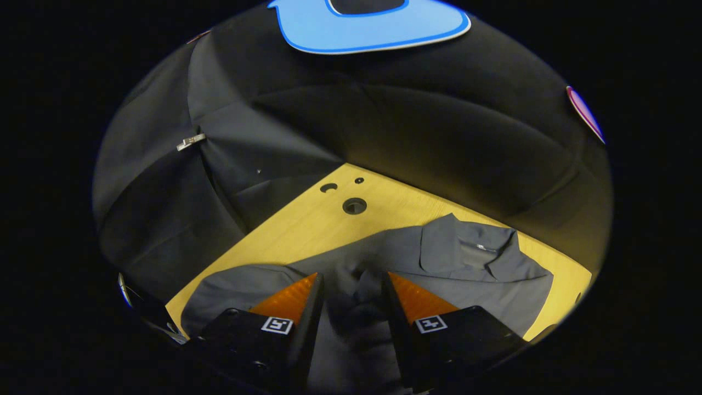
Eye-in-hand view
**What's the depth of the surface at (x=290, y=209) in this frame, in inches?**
Looks like 16.3 in.

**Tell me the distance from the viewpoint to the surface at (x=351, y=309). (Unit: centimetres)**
Looks like 20.9 cm.

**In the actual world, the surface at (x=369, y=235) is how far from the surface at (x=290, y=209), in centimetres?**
That's roughly 21.5 cm.

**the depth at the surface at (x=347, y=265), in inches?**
10.6 in.

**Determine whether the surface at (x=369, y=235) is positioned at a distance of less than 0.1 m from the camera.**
no

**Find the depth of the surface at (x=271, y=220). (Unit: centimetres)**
Its depth is about 38.8 cm.

